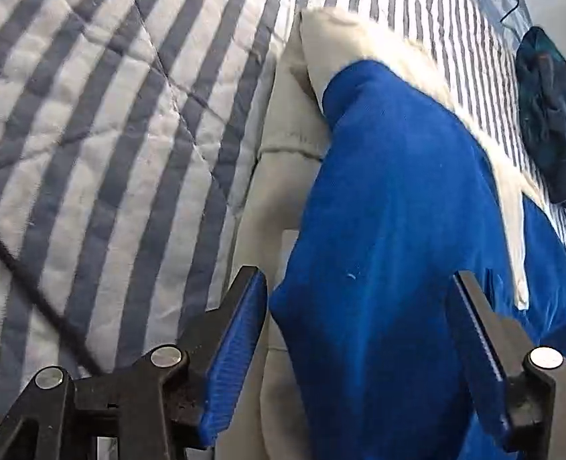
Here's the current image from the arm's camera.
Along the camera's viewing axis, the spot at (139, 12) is 0.16 m out.
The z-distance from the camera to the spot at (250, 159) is 0.18 m.
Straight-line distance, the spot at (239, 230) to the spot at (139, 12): 0.11 m.
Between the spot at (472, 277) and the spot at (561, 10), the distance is 1.97 m.
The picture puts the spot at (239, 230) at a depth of 0.17 m.
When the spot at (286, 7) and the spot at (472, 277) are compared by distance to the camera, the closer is the spot at (472, 277).
